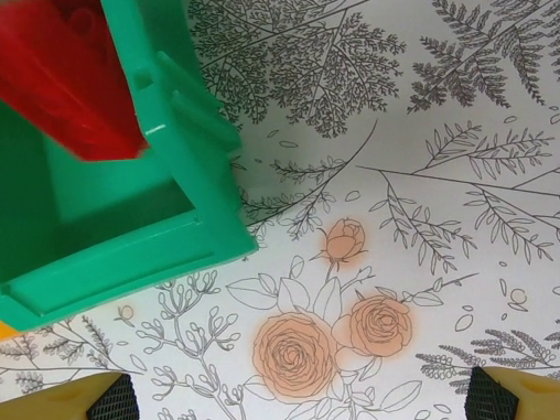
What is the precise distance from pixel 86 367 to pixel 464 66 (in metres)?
0.234

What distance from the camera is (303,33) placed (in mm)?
206

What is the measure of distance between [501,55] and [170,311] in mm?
189

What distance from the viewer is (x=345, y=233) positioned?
19.0 centimetres

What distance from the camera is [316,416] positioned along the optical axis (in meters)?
0.186

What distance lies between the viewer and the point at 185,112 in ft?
0.479

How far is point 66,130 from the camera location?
0.547 ft

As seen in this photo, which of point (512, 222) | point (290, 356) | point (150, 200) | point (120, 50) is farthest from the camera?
point (150, 200)

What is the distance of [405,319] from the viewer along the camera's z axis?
0.586 ft

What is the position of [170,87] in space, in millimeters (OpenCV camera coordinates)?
(-35, -39, 141)

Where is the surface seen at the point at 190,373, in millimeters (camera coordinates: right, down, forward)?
(-43, 79, 206)

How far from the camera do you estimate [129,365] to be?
217 mm

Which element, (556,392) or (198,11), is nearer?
(556,392)

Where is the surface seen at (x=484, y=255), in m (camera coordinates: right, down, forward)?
(0.084, 0.018, 0.172)

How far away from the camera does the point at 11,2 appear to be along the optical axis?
140 mm

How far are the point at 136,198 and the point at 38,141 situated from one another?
68mm

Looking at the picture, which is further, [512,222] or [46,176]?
[46,176]

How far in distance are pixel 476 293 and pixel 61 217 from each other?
0.679 ft

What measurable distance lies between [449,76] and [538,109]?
3.8 centimetres

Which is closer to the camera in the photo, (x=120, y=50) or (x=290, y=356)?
(x=120, y=50)

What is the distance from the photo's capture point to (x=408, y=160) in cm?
18.5

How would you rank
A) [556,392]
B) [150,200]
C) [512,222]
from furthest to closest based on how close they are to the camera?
[150,200]
[512,222]
[556,392]

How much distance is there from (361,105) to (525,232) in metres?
0.087
